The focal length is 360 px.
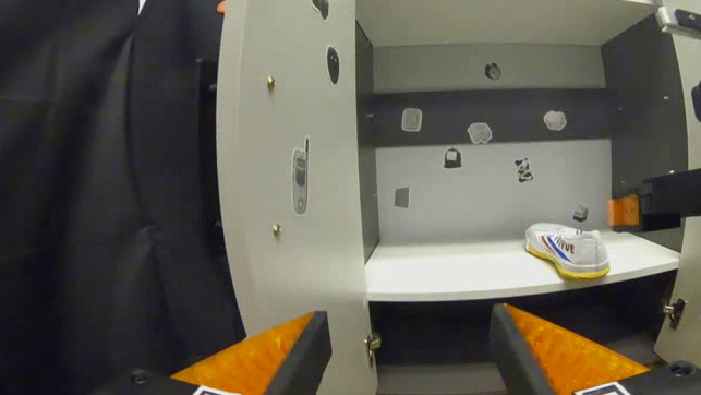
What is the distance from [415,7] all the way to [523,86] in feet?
0.936

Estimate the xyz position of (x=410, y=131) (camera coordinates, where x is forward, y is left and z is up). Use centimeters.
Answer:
(65.0, -11.4, 14.3)

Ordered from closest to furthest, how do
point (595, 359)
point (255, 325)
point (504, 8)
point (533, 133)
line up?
point (595, 359) < point (255, 325) < point (504, 8) < point (533, 133)

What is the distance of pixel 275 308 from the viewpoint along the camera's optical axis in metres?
0.204

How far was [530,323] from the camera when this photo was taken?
0.395ft

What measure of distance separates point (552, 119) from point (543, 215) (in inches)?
8.84

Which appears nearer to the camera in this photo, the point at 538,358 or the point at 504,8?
the point at 538,358

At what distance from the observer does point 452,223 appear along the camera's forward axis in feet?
2.220

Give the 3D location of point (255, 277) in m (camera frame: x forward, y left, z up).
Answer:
(0.186, 0.053, -0.051)

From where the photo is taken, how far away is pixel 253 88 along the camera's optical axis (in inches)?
7.33

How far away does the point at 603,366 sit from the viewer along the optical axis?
0.256 feet

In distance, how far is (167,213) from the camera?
83.2cm

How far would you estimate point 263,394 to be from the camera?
0.300 ft

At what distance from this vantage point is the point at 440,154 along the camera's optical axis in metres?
0.643

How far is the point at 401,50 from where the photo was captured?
61.0 cm

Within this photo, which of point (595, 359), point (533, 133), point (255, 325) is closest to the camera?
point (595, 359)

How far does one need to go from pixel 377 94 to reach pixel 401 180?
19.6 centimetres

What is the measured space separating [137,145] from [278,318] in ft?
2.728

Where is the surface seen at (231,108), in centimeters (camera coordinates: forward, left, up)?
(17.4, 6.5, 5.2)

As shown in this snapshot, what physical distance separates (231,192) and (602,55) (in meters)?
0.742

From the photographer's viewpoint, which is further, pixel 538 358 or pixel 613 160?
pixel 613 160

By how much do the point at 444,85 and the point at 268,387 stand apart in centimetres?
63.8
